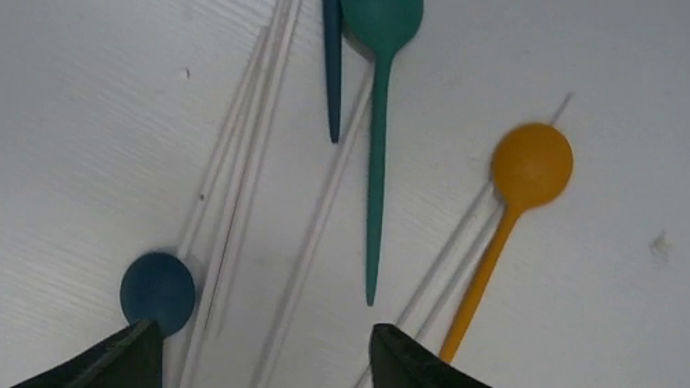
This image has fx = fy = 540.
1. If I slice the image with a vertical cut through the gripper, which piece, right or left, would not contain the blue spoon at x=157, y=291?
right
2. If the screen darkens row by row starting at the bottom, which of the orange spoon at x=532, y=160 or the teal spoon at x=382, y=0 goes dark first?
the orange spoon
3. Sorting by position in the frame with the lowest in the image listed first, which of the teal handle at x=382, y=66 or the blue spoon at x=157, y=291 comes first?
the blue spoon
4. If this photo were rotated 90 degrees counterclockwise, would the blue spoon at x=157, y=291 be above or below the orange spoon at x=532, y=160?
below
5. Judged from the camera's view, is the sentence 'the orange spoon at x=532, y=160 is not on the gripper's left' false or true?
true
